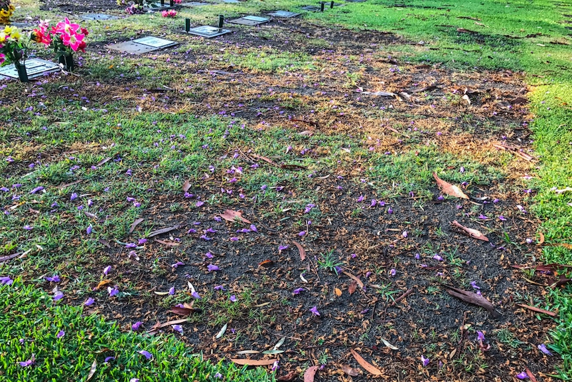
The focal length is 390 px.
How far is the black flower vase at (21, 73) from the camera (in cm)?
429.9
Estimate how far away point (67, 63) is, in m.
4.746
